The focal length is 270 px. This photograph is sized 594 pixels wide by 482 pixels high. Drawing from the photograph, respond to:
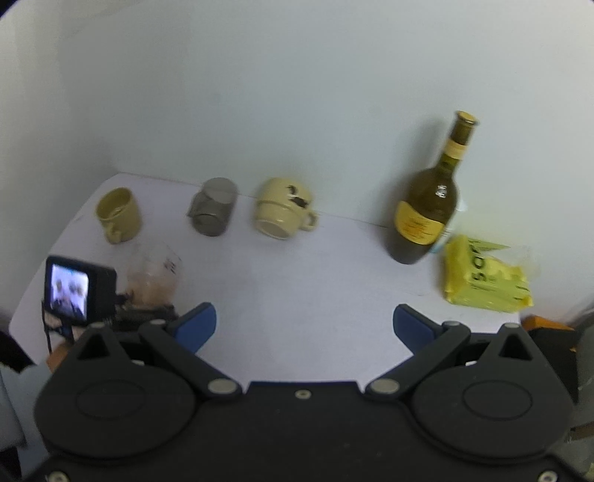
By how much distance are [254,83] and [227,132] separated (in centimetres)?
11.0

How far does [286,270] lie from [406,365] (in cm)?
39.5

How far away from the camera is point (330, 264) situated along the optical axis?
1.533 ft

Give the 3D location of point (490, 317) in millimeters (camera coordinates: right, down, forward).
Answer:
(346, 145, 410)

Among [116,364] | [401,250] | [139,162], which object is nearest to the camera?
[116,364]

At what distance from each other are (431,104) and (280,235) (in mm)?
321

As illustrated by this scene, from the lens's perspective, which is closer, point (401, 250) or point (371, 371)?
point (371, 371)

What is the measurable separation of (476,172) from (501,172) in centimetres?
4.8

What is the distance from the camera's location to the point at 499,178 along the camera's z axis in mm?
366

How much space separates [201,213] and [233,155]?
12.3cm

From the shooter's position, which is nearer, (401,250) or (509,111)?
(509,111)

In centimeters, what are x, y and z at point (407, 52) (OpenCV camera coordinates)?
(13.5, -23.8, 27.7)

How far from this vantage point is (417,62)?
0.28 metres

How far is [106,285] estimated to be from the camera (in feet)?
0.71

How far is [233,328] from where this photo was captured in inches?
15.09

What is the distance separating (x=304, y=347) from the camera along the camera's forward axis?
375mm

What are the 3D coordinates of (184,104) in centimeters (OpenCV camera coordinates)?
(-20.5, -23.5, 41.2)

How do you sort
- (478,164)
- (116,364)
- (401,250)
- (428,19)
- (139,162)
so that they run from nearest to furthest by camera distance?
(116,364), (428,19), (478,164), (401,250), (139,162)

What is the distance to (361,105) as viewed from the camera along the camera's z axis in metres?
0.36

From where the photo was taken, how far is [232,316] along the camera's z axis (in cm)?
39.6

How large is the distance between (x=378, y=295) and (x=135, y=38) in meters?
0.61

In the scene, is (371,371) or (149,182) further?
(149,182)

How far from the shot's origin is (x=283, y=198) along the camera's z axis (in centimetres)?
43.4
